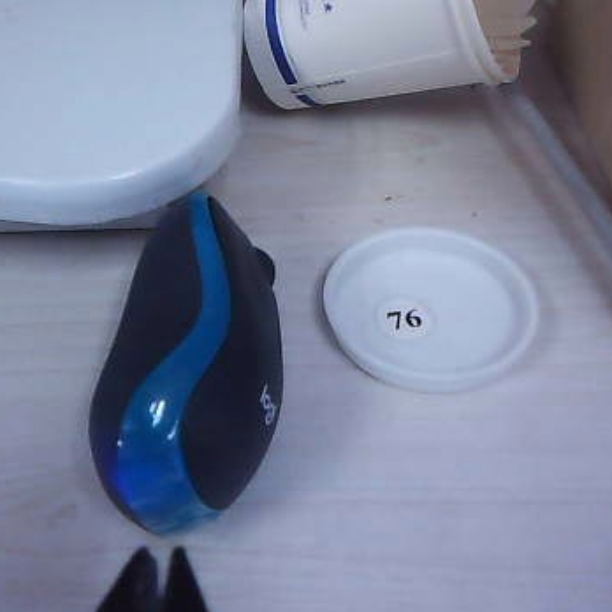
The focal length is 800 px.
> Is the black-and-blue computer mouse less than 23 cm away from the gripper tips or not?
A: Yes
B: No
A
